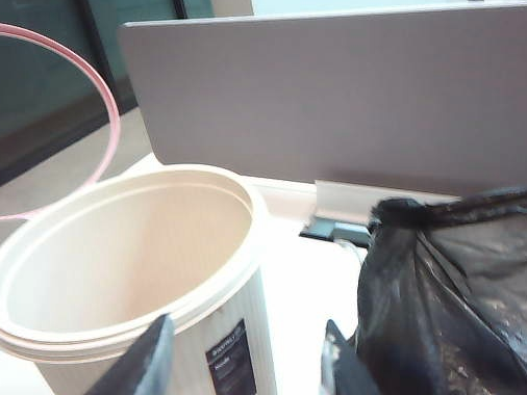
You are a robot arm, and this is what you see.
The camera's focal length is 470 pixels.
How far is the bag located at column 492, row 290 from where the fingertips are?
29.0 cm
